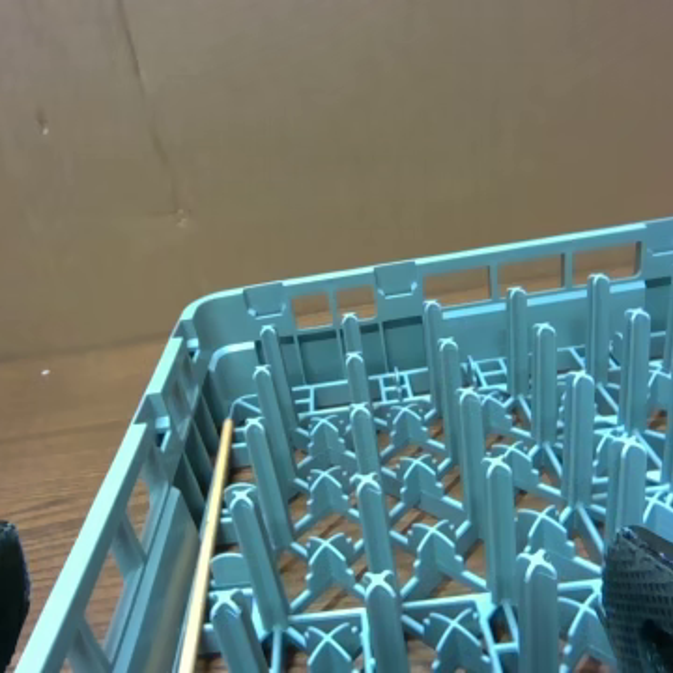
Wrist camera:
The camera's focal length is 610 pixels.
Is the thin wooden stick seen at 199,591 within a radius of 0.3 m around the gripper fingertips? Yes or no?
yes

